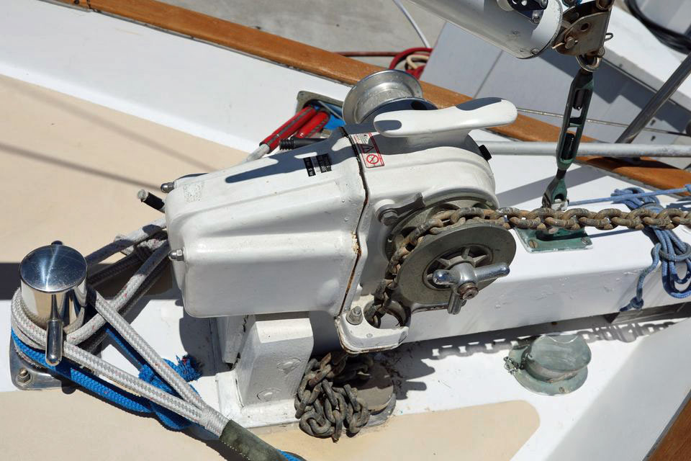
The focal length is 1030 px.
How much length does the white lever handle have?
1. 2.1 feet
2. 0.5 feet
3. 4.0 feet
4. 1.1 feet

2

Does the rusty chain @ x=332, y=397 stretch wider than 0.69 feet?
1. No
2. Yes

1

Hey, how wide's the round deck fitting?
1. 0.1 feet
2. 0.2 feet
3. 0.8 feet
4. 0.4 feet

4

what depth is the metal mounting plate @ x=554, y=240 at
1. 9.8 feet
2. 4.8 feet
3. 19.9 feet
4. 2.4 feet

2

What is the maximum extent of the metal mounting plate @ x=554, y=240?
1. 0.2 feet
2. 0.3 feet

2

